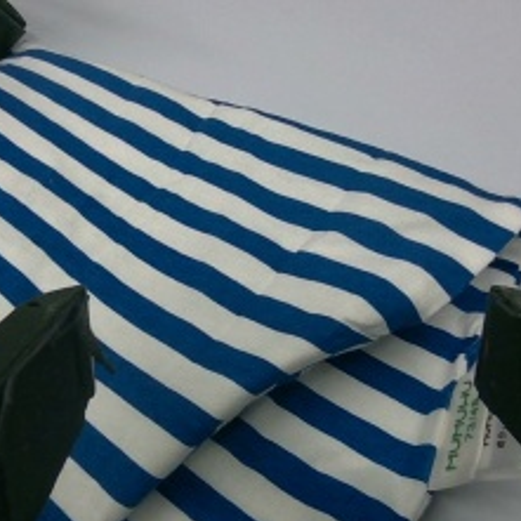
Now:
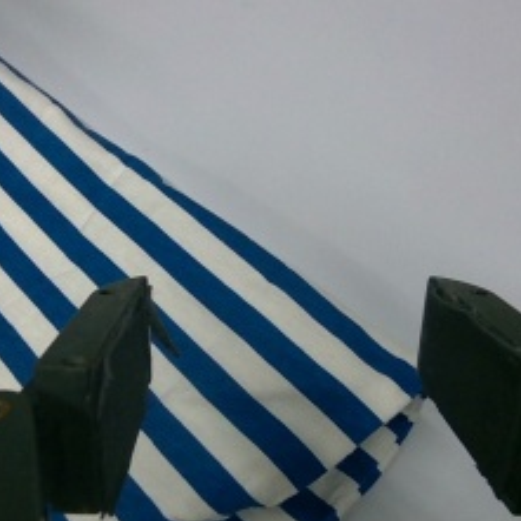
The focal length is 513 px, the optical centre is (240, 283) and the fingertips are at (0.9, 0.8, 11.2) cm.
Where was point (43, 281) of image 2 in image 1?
[155, 190]
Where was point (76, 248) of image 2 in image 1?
[183, 163]
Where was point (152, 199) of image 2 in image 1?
[249, 120]
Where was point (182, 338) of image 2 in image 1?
[305, 208]
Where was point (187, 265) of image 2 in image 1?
[295, 157]
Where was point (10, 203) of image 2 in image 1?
[111, 139]
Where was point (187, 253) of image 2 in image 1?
[293, 149]
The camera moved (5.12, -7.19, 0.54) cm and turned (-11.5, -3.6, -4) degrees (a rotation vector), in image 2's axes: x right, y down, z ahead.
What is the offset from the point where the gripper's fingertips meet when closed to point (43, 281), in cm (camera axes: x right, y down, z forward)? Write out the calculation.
In image 1: (155, 190)
Lens distortion: small
Corrected for the turn = (155, 190) rotated by (11.5, 3.6, 4) degrees = (195, 74)
Disparity in y = 74 - 281 = -207 px
Pixels from centre = 74 - 283 = -209 px
Depth = (focal length × move down - pixels from centre × move ahead) / disparity = (513 × (-7.19) - (-209) × 0.54) / (-207) = (-3688.47 - (-112.86)) / (-207) = -3575.61 / (-207) = 17.3 cm
Right of the camera = (x - centre x) × depth / focal length = (43 - 240) × 17.3 / 513 = -6.6 cm
Down from the camera = (y - centre y) × depth / focal length = (281 - 283) × 17.3 / 513 = -0.1 cm
Offset = (right, down, depth) - fingertips = (-6.6, -0.1, 17.3) - (0.9, 0.8, 11.2) = (-7.5, -0.9, 6.1) cm
Would the fingertips close on that exact spot? no
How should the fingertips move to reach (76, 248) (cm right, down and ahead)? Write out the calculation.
In image 1: (183, 163)
Lens distortion: small
Corrected for the turn = (183, 163) rotated by (11.5, 3.6, 4) degrees = (225, 45)
Disparity in y = 45 - 248 = -203 px
Pixels from centre = 45 - 283 = -238 px
Depth = (focal length × move down - pixels from centre × move ahead) / disparity = (513 × (-7.19) - (-238) × 0.54) / (-203) = (-3688.47 - (-128.52)) / (-203) = -3559.95 / (-203) = 17.5 cm
Right of the camera = (x - centre x) × depth / focal length = (76 - 240) × 17.5 / 513 = -5.6 cm
Down from the camera = (y - centre y) × depth / focal length = (248 - 283) × 17.5 / 513 = -1.2 cm
Offset = (right, down, depth) - fingertips = (-5.6, -1.2, 17.5) - (0.9, 0.8, 11.2) = (-6.5, -2.0, 6.3) cm
Would the fingertips close on that exact spot? no
